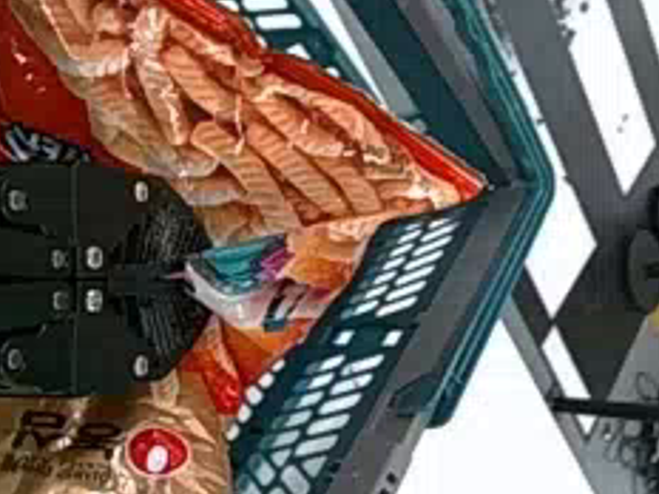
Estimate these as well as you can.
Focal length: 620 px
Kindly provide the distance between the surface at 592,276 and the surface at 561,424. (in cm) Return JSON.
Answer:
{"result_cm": 52.9}
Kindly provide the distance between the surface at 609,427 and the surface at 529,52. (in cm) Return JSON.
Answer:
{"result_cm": 131.8}
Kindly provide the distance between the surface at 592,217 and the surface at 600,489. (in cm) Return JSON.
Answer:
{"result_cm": 95.8}
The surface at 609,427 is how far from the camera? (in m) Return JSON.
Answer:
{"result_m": 2.056}
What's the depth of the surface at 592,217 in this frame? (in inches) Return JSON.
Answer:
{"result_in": 82.1}
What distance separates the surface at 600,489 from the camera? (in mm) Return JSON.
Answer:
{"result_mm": 1998}
